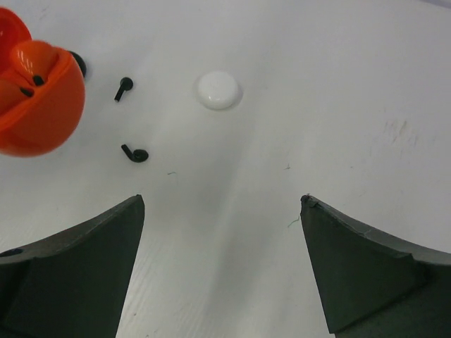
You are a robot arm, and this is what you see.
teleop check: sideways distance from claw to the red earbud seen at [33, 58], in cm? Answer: 6.9 cm to the left
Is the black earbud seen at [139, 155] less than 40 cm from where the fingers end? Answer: yes
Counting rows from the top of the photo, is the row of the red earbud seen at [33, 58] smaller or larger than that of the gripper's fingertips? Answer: smaller
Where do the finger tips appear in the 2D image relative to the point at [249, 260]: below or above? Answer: above
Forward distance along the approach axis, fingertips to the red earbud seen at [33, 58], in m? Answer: 0.015 m
